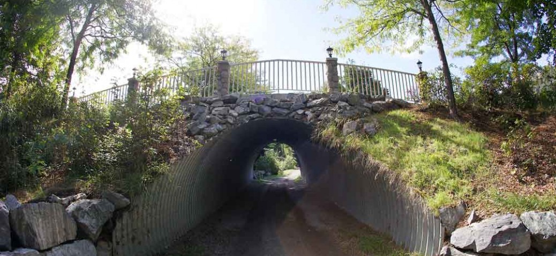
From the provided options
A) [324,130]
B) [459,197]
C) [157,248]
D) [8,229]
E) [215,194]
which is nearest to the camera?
[8,229]

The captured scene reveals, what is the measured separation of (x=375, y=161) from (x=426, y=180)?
4.32 feet

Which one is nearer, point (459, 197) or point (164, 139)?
point (459, 197)

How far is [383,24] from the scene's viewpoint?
38.0 feet

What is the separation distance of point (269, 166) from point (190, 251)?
27213mm

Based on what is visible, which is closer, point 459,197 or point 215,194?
point 459,197

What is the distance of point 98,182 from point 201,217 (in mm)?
4438

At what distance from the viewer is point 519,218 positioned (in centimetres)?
518

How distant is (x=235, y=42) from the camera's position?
33.1 metres

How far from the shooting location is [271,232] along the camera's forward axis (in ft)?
32.1

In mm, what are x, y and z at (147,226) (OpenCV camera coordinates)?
(-2825, 2115, 7039)

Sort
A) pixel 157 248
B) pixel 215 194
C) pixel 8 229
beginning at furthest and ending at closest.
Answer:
pixel 215 194 > pixel 157 248 > pixel 8 229

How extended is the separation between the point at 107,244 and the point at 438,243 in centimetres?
596

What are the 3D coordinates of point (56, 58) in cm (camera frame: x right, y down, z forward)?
(-614, -193, 905)

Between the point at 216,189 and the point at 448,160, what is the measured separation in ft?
26.9

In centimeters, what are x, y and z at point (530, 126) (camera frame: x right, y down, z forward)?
(654, -4, 845)

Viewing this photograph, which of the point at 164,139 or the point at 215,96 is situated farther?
the point at 215,96

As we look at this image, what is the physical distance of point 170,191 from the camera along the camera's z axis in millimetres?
7922

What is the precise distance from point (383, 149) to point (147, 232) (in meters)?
5.78

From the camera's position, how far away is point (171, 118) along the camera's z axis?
7770 millimetres

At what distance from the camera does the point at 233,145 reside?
12188 mm

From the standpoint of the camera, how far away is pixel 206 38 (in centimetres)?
3125

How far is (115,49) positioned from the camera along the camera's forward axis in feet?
44.8
